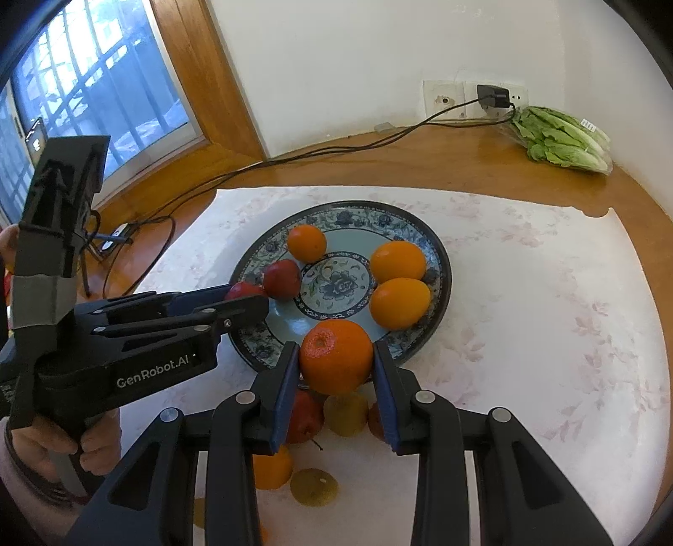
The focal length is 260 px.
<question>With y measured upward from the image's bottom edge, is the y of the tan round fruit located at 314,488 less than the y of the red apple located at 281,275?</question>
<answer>yes</answer>
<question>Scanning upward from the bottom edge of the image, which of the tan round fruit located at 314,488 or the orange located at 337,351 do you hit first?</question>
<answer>the tan round fruit</answer>
